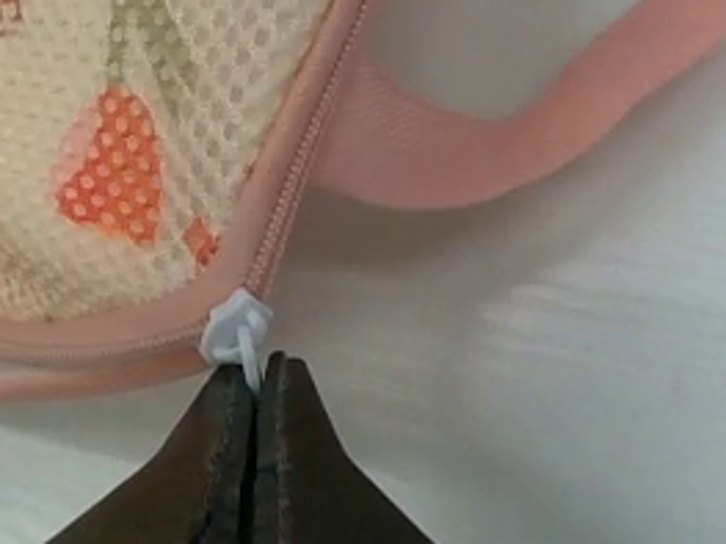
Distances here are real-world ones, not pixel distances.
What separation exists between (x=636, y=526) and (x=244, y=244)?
0.081 metres

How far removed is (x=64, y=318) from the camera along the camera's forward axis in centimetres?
18.0

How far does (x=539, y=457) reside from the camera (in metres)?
0.191

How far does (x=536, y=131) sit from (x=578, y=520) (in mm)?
67

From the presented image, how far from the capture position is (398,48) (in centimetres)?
20.8

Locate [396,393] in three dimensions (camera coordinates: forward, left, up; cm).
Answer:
(19.9, -0.6, -2.2)

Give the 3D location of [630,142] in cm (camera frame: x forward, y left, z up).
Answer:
(19.4, -4.7, 2.3)

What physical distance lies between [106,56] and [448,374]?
81mm

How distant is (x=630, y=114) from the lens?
194 millimetres

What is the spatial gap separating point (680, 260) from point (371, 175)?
5.5cm

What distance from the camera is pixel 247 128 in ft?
0.534

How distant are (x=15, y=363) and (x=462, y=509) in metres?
0.082

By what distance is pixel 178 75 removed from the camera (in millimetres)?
166

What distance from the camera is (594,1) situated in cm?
19.9

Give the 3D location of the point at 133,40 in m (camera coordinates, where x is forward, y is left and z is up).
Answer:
(0.169, 0.036, 0.036)

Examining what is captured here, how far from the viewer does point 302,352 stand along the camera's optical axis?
0.672 ft

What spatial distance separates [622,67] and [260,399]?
0.096 m

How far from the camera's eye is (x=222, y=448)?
0.356 ft
